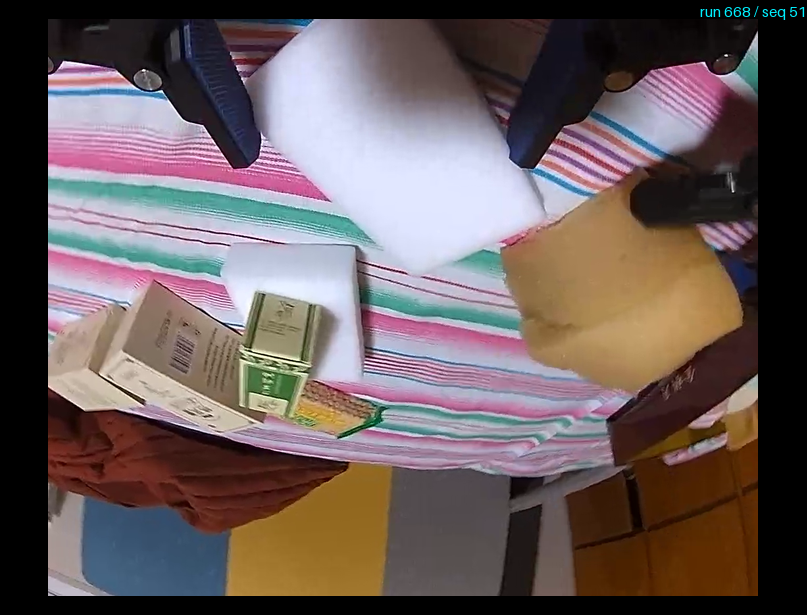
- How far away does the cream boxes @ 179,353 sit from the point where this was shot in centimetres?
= 19.2
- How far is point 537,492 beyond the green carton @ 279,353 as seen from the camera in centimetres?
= 80.2
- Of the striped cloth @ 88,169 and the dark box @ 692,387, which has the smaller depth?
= striped cloth
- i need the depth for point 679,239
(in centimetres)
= 11.7
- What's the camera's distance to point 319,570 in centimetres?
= 78.8
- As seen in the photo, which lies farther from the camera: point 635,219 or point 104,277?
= point 104,277
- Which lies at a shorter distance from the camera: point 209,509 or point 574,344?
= point 574,344
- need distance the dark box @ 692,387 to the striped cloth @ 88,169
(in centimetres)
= 39.5
